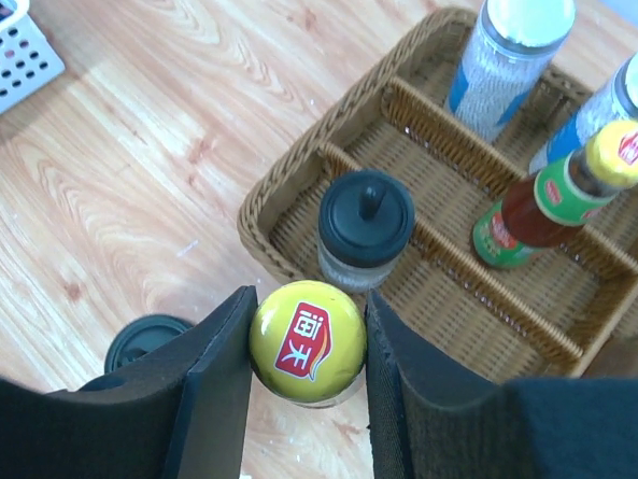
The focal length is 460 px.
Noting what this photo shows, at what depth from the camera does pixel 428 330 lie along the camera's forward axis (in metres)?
0.39

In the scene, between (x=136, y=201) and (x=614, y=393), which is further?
(x=136, y=201)

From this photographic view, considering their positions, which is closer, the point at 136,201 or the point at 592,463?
the point at 592,463

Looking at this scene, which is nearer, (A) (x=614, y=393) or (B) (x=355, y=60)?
(A) (x=614, y=393)

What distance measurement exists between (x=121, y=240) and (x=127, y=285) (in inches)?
1.67

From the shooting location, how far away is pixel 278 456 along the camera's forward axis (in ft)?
0.24

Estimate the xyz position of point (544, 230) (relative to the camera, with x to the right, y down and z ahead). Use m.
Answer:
(0.145, -0.006, 0.292)

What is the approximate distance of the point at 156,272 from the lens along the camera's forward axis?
41.0cm

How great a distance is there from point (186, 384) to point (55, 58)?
48.1 cm

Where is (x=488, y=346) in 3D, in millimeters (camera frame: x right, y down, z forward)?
(142, 89, 383)

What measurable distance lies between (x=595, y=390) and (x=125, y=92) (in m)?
0.50

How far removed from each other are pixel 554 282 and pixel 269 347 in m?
0.37

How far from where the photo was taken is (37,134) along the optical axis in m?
0.45

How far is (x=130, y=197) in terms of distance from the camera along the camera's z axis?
1.412ft

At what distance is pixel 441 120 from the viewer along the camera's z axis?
1.272 feet

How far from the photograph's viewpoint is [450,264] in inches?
14.66

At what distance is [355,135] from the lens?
0.42m
